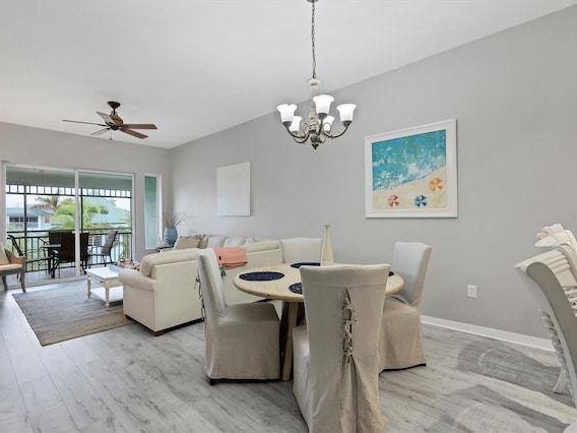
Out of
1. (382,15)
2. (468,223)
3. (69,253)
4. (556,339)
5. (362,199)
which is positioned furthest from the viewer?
(69,253)

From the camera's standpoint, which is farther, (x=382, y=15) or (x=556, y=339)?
(x=382, y=15)

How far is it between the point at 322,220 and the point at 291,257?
104 cm

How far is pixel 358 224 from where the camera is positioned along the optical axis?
12.7 feet

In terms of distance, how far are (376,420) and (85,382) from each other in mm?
2022

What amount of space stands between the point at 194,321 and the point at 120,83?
300 centimetres

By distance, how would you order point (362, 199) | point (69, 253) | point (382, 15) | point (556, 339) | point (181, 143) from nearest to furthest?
1. point (556, 339)
2. point (382, 15)
3. point (362, 199)
4. point (69, 253)
5. point (181, 143)

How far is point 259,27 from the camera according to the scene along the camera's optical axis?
8.89ft

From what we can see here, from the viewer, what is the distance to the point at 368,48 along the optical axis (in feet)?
10.2

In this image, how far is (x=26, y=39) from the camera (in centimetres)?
274

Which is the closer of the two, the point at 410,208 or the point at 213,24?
the point at 213,24

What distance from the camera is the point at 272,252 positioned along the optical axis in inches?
168

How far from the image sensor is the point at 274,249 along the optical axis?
4.32m

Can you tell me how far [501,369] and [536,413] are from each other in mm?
535

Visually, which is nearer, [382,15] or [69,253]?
[382,15]

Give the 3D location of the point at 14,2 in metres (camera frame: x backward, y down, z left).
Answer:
(-2.28, -1.62, 2.08)

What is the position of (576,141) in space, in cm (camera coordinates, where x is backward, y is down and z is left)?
(-259, -61, -234)

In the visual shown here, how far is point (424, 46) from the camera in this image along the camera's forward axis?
123 inches

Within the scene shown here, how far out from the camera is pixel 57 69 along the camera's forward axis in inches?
131

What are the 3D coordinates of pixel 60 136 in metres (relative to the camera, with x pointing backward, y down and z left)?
(-5.64, -1.49, 4.27)

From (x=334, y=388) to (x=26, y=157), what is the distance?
20.9ft

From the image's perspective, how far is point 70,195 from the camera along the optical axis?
593 centimetres

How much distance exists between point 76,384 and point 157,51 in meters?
2.98
